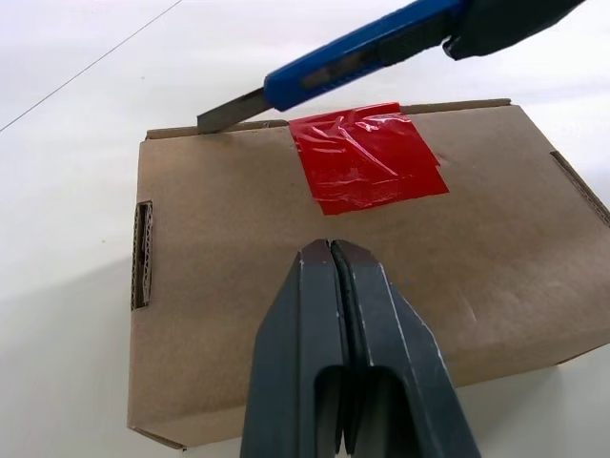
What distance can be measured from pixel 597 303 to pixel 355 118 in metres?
0.099

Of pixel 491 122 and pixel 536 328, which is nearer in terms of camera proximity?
pixel 536 328

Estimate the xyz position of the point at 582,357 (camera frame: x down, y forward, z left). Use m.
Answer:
(0.049, 0.143, -0.107)

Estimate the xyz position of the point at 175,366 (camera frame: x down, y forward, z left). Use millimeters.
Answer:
(32, 88, 30)

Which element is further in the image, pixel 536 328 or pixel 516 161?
pixel 516 161

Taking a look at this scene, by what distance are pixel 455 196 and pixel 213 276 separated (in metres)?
0.083

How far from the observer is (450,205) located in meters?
0.125

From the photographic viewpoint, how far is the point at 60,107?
0.236 m

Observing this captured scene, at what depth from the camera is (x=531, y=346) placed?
98 mm

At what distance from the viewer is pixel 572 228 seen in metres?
0.121

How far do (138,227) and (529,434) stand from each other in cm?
14.6

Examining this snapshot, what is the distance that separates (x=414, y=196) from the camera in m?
0.126

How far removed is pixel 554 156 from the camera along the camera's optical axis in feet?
0.468

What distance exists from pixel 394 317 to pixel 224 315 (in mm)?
48

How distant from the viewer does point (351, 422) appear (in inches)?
2.49

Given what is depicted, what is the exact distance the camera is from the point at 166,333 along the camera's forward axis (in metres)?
0.093

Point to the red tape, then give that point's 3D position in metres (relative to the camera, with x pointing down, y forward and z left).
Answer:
(367, 156), at (-0.026, 0.136, -0.023)

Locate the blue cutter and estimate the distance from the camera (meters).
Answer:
(365,50), 0.115 meters
